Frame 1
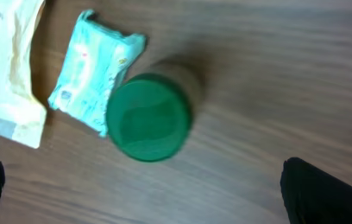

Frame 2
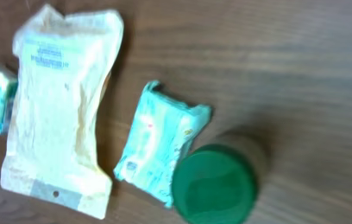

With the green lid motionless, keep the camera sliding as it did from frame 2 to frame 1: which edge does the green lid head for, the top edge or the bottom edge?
the top edge
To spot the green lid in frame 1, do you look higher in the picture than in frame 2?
yes
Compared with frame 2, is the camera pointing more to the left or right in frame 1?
right
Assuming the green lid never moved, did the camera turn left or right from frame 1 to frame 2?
left
